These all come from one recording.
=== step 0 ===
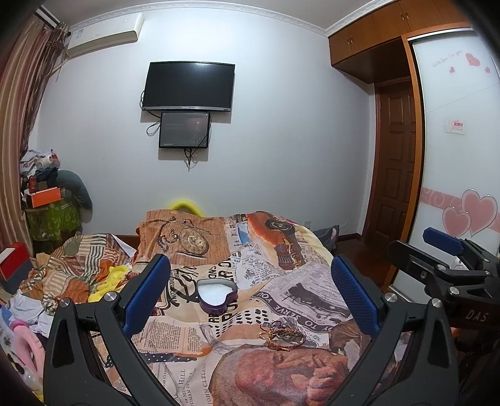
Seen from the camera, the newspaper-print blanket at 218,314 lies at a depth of 0.37 metres.
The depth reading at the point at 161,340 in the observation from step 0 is 0.26 metres.
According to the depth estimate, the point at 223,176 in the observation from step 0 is 1.60 metres from the camera.
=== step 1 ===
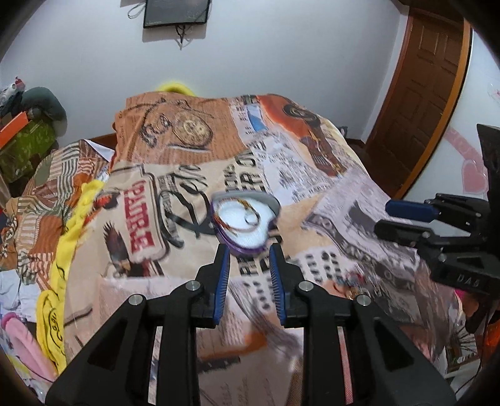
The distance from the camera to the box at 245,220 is 0.27 metres.
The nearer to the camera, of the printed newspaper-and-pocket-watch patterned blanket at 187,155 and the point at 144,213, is the point at 144,213.
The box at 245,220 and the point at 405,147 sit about 2.01 metres from each other.
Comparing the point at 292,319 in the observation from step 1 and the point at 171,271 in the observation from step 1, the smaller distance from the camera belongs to the point at 292,319 in the observation from step 1.
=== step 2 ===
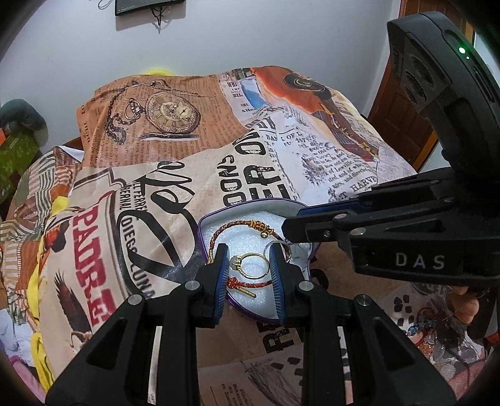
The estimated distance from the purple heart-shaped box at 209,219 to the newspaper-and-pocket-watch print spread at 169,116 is 0.32 metres.
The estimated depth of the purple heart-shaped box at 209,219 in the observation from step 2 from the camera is 0.15 metres.
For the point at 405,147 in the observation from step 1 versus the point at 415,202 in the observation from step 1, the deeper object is the point at 405,147 in the observation from step 1.
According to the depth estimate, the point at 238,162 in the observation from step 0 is 1.60 metres from the camera.
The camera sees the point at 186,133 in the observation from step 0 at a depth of 1.36 metres.
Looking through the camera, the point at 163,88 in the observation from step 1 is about 1.06 metres away.
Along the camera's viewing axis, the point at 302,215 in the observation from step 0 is 1.91 metres out.
